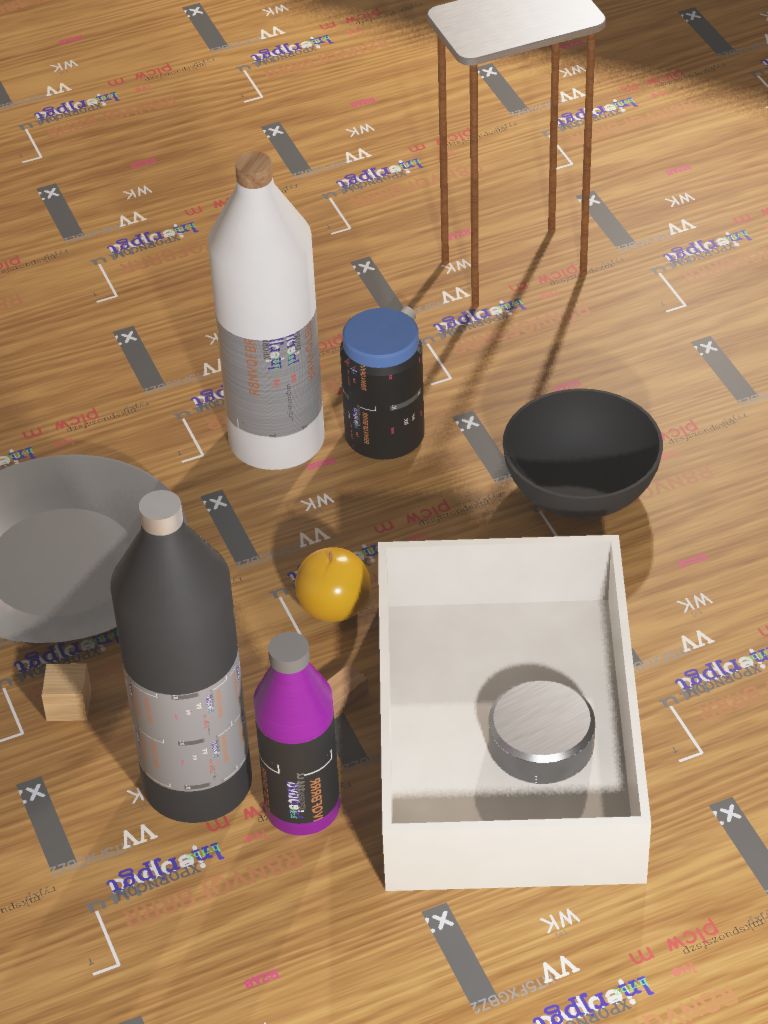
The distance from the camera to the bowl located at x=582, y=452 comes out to 2.20 metres.
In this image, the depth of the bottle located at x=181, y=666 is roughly 1.79 metres.
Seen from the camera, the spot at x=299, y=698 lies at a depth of 1.81 metres.
